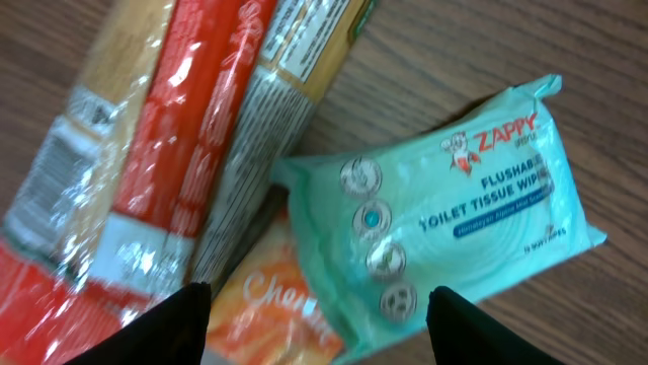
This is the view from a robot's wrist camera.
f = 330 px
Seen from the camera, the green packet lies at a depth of 0.118 metres.
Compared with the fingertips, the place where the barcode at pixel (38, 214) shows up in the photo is higher.
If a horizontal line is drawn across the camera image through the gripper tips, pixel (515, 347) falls below it.
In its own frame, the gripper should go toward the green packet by 0.045 metres right and 0.013 metres up.
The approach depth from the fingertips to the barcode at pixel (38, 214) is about 0.028 metres.
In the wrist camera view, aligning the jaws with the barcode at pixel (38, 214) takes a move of 0.101 metres left and 0.012 metres up.
